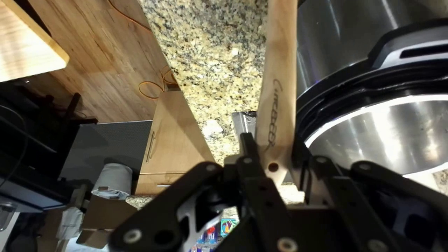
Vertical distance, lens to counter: 35.2 centimetres
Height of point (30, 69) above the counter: 5.2 centimetres
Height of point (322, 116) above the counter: 19.8 centimetres
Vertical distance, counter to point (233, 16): 0.0 centimetres
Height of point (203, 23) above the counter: 0.0 centimetres
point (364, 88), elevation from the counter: 19.0 centimetres
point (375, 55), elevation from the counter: 17.8 centimetres
